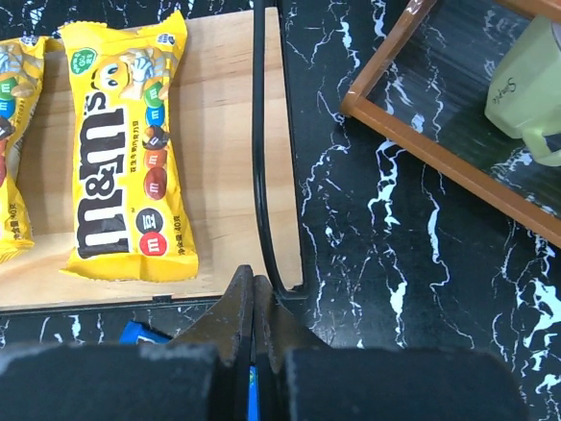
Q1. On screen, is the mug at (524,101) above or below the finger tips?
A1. above

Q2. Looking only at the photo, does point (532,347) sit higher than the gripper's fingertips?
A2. no

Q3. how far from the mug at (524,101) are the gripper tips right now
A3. ~26 centimeters

